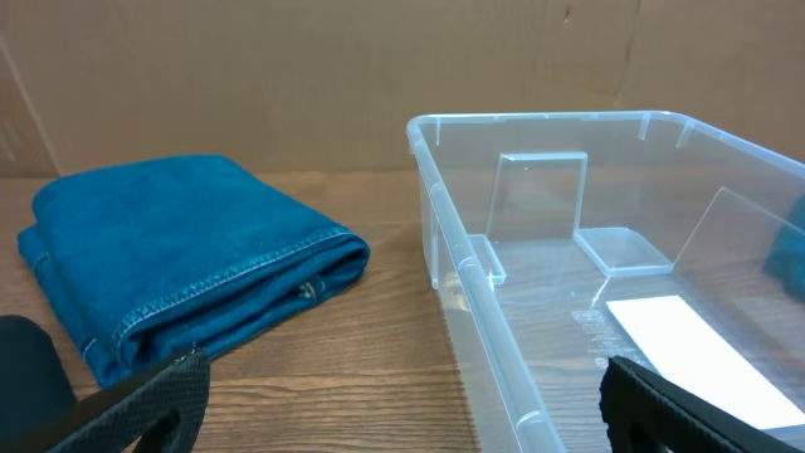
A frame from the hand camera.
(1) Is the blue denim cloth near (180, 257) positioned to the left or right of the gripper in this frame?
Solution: Left.
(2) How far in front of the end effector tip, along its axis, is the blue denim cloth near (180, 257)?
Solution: ~0.202 meters.
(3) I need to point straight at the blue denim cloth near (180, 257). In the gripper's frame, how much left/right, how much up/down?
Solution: Left 0.174 meters, down 0.088 meters.
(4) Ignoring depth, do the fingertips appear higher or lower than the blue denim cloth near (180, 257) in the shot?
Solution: Lower.
